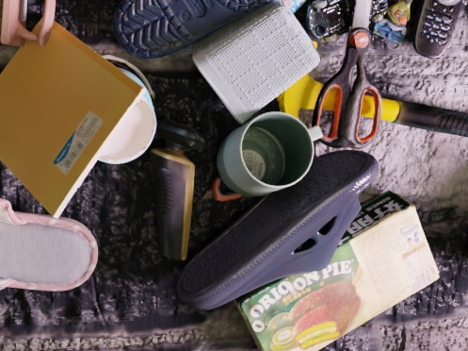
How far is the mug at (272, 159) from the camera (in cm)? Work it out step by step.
Opposite edges: (217, 155), (315, 155)
Real size parallel to the image plane ~ 10.9 cm
Size in the image = 315 - 217 = 98 px
Focal length ~ 860 px
Distance from the camera = focal length * real size / size in the image = 860 * 10.9 / 98 = 95.7 cm
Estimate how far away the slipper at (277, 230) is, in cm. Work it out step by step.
Opposite edges: (198, 309), (376, 160)
Real size parallel to the image plane ~ 26.4 cm
Size in the image = sqrt((376 - 198)**2 + (309 - 160)**2) = 232 px
Distance from the camera = focal length * real size / size in the image = 860 * 26.4 / 232 = 97.9 cm
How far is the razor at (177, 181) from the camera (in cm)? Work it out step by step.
Opposite edges: (185, 125), (165, 256)
Real size parallel to the image plane ~ 15.0 cm
Size in the image = sqrt((185 - 165)**2 + (256 - 125)**2) = 133 px
Distance from the camera = focal length * real size / size in the image = 860 * 15.0 / 133 = 97.0 cm
